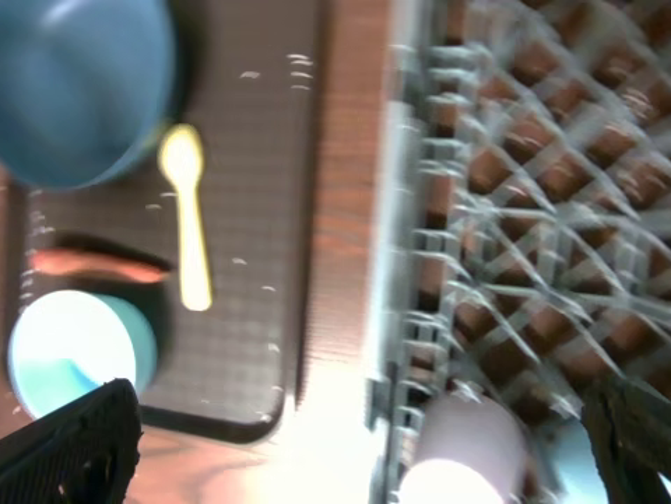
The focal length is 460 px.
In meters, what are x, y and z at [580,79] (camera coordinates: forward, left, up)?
(0.305, -0.170, 0.120)

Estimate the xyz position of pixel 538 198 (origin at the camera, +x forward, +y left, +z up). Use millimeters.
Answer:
(313, -143, 38)

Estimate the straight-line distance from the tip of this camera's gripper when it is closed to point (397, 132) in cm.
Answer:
19.1

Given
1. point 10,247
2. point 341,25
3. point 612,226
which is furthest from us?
point 10,247

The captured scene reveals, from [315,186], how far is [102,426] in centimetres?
29.7

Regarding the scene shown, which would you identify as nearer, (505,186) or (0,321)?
(505,186)

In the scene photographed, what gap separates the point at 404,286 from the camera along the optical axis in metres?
0.311

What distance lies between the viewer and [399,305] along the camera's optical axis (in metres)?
0.301

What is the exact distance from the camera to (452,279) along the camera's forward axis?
33.3cm

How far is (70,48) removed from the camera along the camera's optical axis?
420mm

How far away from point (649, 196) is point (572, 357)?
12.4cm

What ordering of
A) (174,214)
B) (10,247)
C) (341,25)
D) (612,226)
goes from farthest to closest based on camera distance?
(10,247) → (174,214) → (341,25) → (612,226)

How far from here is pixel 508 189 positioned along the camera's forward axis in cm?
32.2

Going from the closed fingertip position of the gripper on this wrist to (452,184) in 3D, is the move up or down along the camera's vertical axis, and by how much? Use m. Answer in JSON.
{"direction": "up", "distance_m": 0.085}

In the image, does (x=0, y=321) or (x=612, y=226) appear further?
(x=0, y=321)

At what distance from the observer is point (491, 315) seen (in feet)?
1.086

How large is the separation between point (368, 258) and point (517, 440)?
6.55 inches

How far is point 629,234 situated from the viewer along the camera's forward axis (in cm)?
29.7

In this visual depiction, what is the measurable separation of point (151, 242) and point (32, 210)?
134mm

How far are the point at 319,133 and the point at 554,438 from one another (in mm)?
284

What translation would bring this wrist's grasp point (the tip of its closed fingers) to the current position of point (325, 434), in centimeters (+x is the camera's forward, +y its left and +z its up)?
(28.0, 1.2, -11.6)

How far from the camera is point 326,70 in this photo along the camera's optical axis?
36.3cm

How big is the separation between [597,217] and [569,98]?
0.282 feet

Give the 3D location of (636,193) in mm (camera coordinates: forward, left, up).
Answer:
(303, -208, 40)

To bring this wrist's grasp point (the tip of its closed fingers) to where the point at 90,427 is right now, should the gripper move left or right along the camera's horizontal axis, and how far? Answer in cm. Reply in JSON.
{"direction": "left", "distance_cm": 4.8}

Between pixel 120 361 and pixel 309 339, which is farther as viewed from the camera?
pixel 120 361

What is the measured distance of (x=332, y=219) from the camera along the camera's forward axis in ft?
1.205
